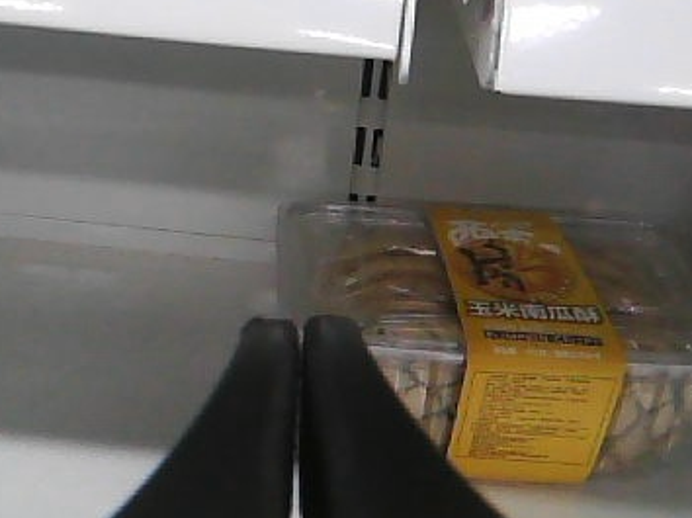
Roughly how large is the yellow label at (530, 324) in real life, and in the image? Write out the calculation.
True span ≈ 15.3 cm
Opposite edges: (521, 212), (543, 479)
Span in the image = √((543 − 521)² + (479 − 212)²) = 268 px
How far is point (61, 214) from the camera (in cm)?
68.6
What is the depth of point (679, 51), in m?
0.222
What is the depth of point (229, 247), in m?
0.683
